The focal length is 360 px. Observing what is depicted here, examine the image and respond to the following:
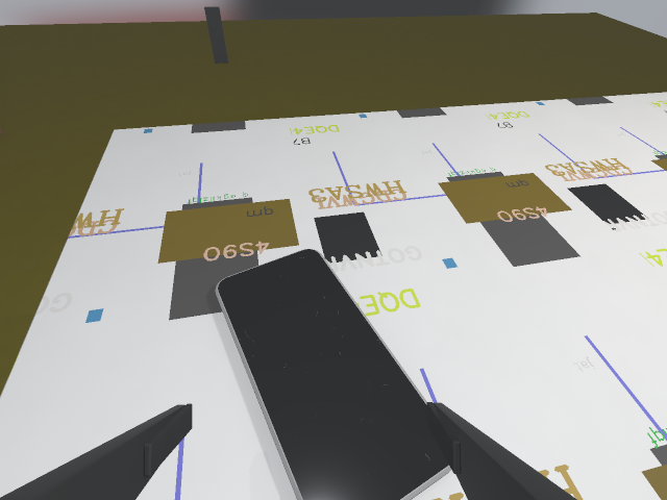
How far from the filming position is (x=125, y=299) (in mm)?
232

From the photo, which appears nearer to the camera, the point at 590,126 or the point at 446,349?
the point at 446,349

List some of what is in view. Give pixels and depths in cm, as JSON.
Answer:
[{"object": "phone", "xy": [328, 384], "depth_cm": 18.8}]

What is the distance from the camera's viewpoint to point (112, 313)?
22.4 cm

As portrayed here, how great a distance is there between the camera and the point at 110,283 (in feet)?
0.789

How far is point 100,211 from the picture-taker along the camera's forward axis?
0.954ft

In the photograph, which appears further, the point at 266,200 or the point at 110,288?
the point at 266,200

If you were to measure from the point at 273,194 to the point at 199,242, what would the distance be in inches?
3.08

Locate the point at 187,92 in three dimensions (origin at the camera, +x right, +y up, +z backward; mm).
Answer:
(-1042, 1124, -2551)

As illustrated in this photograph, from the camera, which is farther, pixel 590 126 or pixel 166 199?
pixel 590 126

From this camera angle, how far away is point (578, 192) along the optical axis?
1.085ft

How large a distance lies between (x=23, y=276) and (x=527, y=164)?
66.91 inches

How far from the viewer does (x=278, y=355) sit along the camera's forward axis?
199 mm

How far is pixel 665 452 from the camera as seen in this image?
0.178 metres

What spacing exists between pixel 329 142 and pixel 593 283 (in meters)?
0.265

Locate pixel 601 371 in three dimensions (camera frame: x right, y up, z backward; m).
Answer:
(0.155, -0.070, -0.207)

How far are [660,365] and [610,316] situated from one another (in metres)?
0.036

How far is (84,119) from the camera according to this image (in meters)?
2.226
